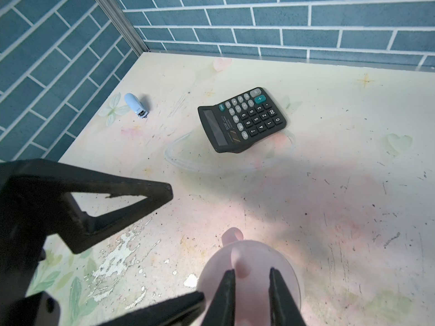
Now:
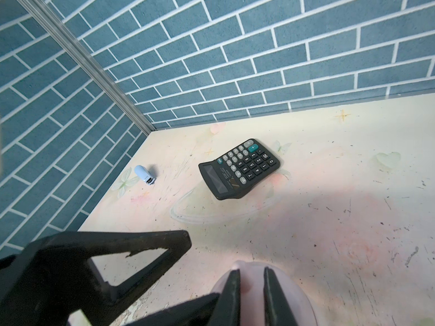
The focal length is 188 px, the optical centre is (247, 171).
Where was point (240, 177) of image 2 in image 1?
[242, 130]
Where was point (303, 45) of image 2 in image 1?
out of view
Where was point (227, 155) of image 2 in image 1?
[230, 102]
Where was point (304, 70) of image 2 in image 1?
[337, 12]
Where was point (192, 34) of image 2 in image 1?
out of view
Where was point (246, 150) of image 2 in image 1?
[252, 100]
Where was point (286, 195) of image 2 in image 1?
[286, 159]
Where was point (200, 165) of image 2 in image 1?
[200, 108]
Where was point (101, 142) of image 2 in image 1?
[83, 55]
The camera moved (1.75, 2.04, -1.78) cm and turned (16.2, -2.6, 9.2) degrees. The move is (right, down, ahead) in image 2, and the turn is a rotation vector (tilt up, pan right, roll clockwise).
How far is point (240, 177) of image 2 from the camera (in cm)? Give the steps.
In image 1: (242, 130)
Lens distortion: small
Without the rotation = (242, 130) rotated by (-16.2, 2.6, -9.2) degrees = (248, 184)
Shift in x = 248 − 240 = 8 px, too small to triangulate
Depth by eye ≈ 36.8 cm
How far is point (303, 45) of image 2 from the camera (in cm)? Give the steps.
In image 1: out of view, so can't triangulate
Depth by eye ≈ 40.1 cm
